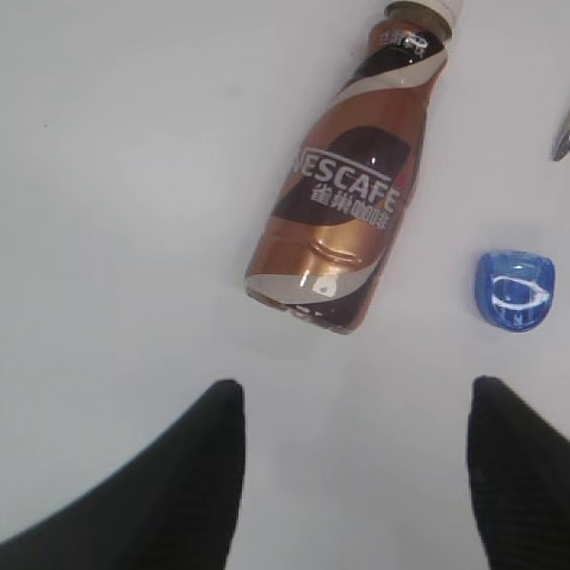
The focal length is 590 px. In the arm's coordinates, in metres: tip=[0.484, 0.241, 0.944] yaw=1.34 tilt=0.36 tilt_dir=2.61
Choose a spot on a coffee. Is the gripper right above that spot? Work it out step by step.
Coffee: pixel (352, 197)
Where the gripper would land: (319, 332)
Offset right in the image ≈ 0.013 m
Offset up in the image ≈ 0.058 m
Image right, in the arm's axes = (cos(yaw), sin(yaw)) = (cos(1.34), sin(1.34)) = (0.229, 0.973)
Image up, in the arm's axes = (-sin(yaw), cos(yaw)) = (-0.973, 0.229)
Move = offset right * image right + offset up * image up = 0.013 * (0.229, 0.973) + 0.058 * (-0.973, 0.229) = (-0.053, 0.026) m
Goal = tip + move = (0.484, 0.241) + (-0.053, 0.026) = (0.431, 0.267) m
Distance to move = sqrt((-0.053)^2 + 0.026^2) = 0.059 m
Lined up (within 0.02 m)? 0.059 >= 0.02, so no
